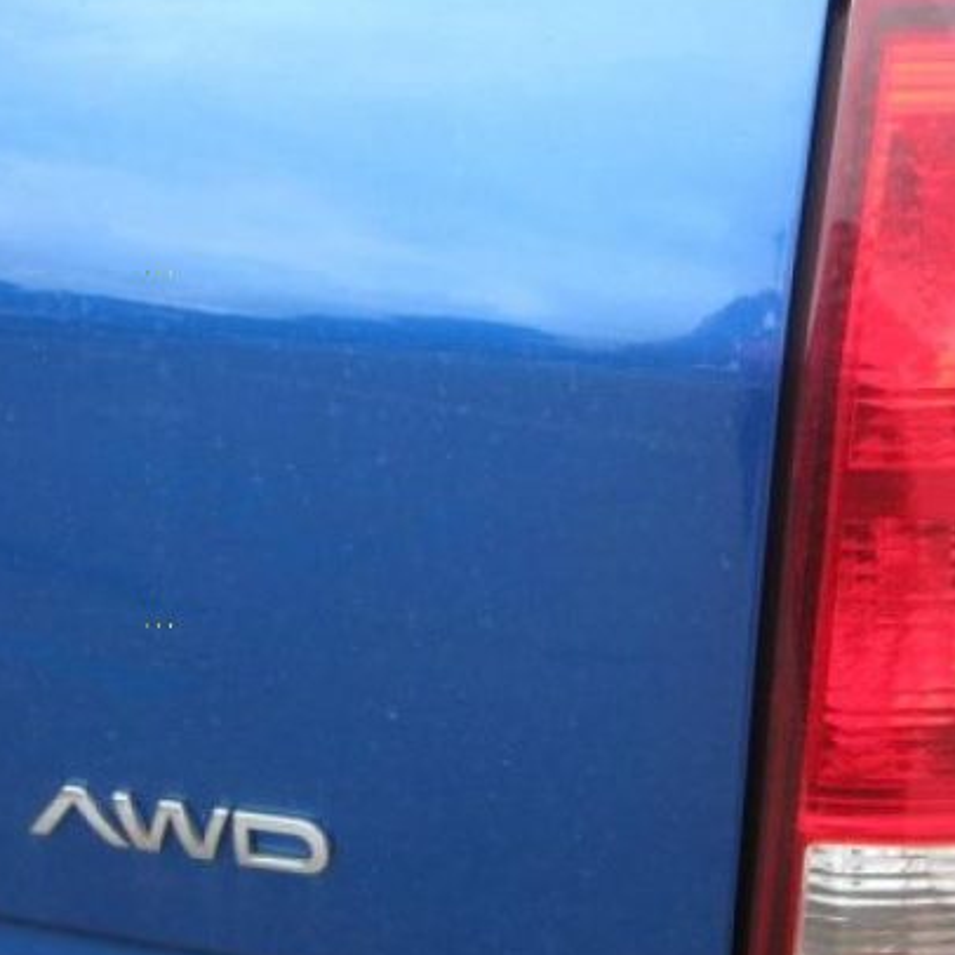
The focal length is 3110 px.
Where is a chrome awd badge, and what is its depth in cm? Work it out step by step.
Location: (194, 840)
Edges: (43, 810), (328, 850)
Apparent size = √((328 − 43)² + (850 − 810)²) = 288 px
Actual size ≈ 12.3 cm
Depth = focal length × actual size ÷ apparent size = 3110 × 12.3 ÷ 288 = 132.8 cm
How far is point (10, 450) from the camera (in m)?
1.29
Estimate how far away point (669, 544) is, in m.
1.24
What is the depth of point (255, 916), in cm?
135.6
